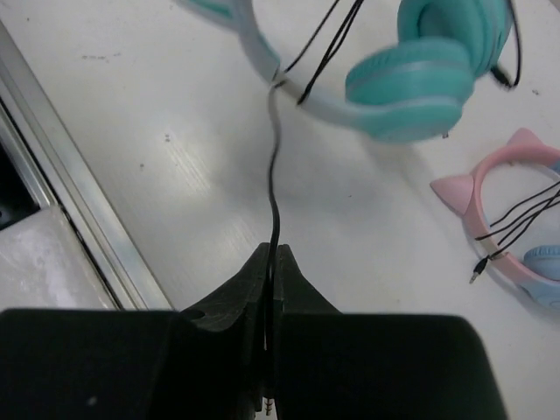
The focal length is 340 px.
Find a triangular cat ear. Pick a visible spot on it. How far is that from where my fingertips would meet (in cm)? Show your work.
Where the fingertips would meet: at (274, 251), depth ≈ 14.9 cm
Triangular cat ear: at (453, 190), depth ≈ 39.9 cm
Forward = object depth - fingertip depth = 39.9 - 14.9 = 25.0 cm
Right of the fingertips ≈ 19.9 cm
Down from the fingertips ≈ -3.9 cm
Straight-line distance = √(forward² + right² + down²) = √(25.0² + 19.9² + (-3.9)²) = 32.2 cm
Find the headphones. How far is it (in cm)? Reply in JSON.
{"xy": [409, 91], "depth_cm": 21.5}
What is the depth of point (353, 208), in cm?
38.7
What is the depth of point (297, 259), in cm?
36.2
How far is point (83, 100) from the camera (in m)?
0.367
